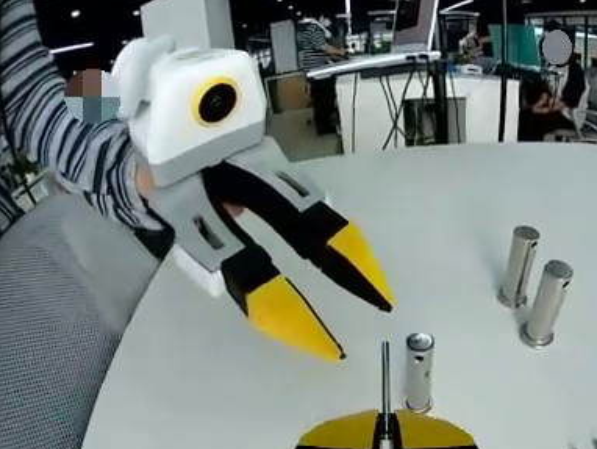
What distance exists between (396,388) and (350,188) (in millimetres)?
321

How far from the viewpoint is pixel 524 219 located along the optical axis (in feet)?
1.026

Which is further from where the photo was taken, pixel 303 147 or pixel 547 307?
pixel 303 147

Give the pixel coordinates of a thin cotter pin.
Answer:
(385, 374)

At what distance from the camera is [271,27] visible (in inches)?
164.37

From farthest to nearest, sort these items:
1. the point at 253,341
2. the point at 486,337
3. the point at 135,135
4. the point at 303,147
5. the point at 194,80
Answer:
the point at 303,147 → the point at 253,341 → the point at 486,337 → the point at 135,135 → the point at 194,80

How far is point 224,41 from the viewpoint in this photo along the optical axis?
3.665 m

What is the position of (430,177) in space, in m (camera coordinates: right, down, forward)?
(0.189, -0.072, 0.453)

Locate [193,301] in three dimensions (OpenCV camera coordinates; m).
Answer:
(-0.108, 0.072, 0.313)

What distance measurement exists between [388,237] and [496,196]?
17.2 centimetres

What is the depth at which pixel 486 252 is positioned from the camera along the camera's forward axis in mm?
280

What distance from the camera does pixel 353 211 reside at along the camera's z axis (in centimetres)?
39.9

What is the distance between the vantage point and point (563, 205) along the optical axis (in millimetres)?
323

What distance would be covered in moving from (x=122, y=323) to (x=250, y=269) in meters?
0.252

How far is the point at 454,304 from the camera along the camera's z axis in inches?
9.21

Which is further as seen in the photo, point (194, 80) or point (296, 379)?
point (296, 379)

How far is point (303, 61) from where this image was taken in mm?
4264

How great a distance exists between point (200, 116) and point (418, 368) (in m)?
0.164
